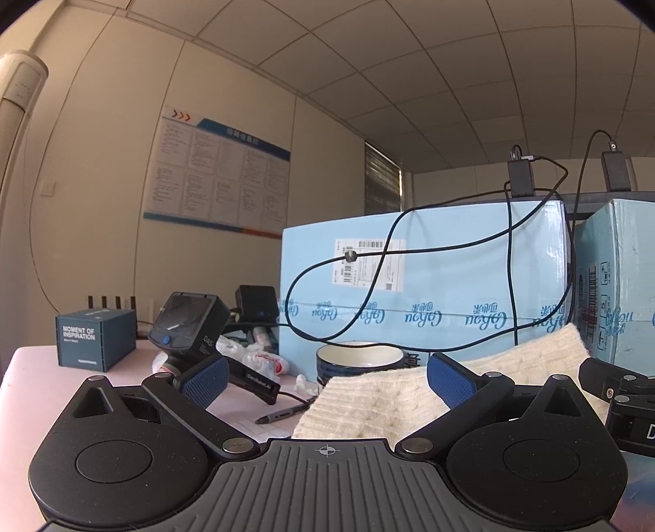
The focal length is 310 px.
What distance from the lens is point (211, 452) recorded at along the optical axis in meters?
0.062

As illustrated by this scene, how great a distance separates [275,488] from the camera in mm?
49

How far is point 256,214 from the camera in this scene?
2162 mm

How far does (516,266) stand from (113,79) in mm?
2176

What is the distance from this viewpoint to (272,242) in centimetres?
228.0

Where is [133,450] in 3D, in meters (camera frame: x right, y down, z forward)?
(-0.045, 0.039, 0.052)

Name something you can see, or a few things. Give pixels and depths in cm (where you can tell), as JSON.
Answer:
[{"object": "bowl", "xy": [360, 360]}, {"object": "pen", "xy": [283, 416], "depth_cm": 35.0}, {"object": "pink table", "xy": [25, 393]}, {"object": "cream cable-knit sweater", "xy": [393, 393]}, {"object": "dark blue box", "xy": [95, 340], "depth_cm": 40.5}]

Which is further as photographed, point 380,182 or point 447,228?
point 380,182

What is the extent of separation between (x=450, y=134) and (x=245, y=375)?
345.5cm

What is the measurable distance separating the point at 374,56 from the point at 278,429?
2464 mm

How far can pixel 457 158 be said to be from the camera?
350.4 centimetres

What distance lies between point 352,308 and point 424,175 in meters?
4.111

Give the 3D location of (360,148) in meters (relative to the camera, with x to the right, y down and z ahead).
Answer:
(0.353, -1.513, 3.208)

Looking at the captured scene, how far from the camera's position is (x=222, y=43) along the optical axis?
1.651 metres

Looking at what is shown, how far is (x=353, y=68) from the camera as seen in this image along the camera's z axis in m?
2.030

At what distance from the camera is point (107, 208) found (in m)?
1.340

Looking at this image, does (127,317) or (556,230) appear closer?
(556,230)

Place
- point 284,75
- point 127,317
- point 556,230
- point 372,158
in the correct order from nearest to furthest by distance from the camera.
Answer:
1. point 556,230
2. point 127,317
3. point 284,75
4. point 372,158
